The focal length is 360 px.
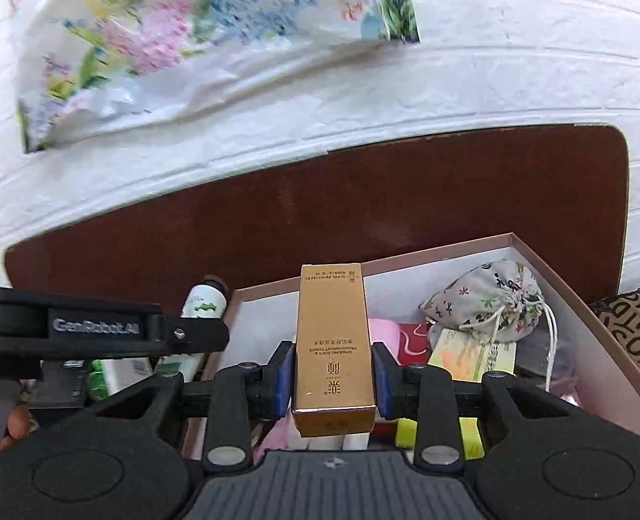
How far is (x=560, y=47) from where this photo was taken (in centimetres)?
30.8

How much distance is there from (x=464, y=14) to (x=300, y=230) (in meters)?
0.30

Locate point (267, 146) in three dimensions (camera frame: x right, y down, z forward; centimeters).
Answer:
(-5.5, -11.6, 36.1)

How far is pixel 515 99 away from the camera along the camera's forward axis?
1.108 ft

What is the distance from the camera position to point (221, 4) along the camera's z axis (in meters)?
0.27

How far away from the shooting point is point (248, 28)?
0.29m

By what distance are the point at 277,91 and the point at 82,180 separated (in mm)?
257

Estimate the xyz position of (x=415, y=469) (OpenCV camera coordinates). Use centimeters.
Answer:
(1.6, 3.6, 5.4)

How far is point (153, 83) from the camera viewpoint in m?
0.31

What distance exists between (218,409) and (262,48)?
324 mm

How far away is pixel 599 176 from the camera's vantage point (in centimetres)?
32.3

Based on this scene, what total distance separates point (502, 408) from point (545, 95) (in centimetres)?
41.1

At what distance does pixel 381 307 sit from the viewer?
1.247 ft

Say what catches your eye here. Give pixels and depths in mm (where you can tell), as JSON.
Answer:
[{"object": "tube", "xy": [203, 302]}, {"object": "yellow-green packet", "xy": [471, 356], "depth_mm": 252}, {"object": "printed drawstring pouch", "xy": [491, 302], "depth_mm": 253}, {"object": "tall gold carton", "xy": [332, 336], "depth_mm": 137}]

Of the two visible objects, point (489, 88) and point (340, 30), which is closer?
point (340, 30)

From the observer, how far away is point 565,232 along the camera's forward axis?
13.80 inches

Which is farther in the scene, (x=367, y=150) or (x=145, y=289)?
(x=145, y=289)

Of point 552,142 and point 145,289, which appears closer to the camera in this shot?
point 552,142
